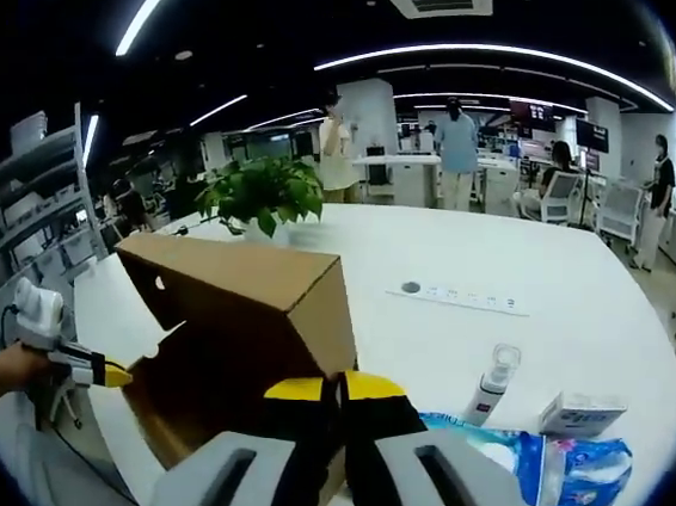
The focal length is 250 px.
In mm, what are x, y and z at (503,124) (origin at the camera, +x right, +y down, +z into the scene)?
(3857, -3037, 4385)

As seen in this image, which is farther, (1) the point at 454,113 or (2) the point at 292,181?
(1) the point at 454,113

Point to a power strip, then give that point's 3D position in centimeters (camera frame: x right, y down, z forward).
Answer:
(459, 298), at (23.3, 8.7, 43.9)

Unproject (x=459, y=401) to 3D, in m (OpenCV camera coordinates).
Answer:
(0.154, 0.186, 0.251)

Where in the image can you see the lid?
[245,289]

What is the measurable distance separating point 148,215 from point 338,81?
5187 mm

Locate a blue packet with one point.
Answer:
(554, 463)

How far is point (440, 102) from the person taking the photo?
16.187ft

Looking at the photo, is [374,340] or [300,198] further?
[300,198]

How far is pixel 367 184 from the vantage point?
15.177ft

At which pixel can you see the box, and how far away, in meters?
[209, 387], 0.298 meters

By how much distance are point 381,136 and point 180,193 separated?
417.7 centimetres

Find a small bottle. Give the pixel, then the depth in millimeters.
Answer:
[495,384], 175 millimeters

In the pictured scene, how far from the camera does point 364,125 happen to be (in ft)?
16.901

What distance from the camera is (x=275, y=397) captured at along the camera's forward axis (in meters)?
0.081

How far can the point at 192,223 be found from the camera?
51.81 inches

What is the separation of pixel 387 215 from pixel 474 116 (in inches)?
223.14

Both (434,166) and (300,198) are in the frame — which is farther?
(434,166)

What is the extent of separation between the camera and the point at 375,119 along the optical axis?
4.987 metres

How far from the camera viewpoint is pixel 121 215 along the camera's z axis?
3.689 m

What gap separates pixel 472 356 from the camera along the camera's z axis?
0.312 meters

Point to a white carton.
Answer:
(581, 411)

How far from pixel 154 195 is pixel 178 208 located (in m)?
3.135
